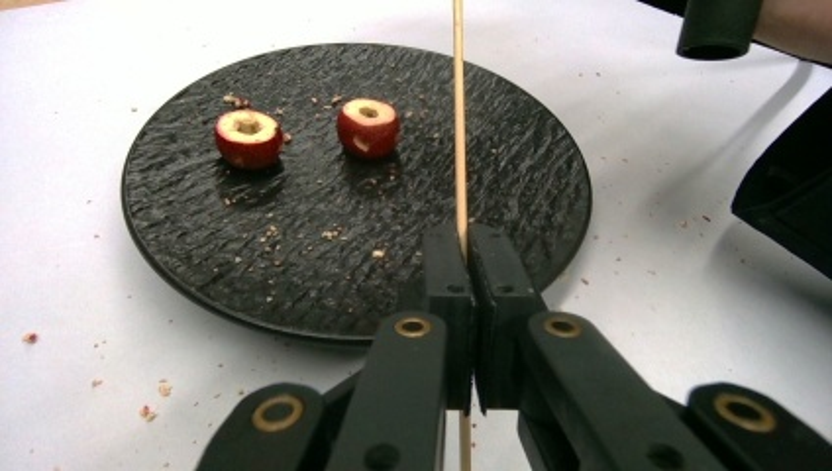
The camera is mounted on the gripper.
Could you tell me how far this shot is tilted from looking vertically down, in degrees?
42 deg.
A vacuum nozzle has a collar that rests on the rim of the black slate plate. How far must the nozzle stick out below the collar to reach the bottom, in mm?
14 mm.
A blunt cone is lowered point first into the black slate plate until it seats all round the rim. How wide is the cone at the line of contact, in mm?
192 mm.
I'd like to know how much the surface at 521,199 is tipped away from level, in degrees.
14 deg.
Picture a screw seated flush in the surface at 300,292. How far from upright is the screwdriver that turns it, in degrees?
19 deg.
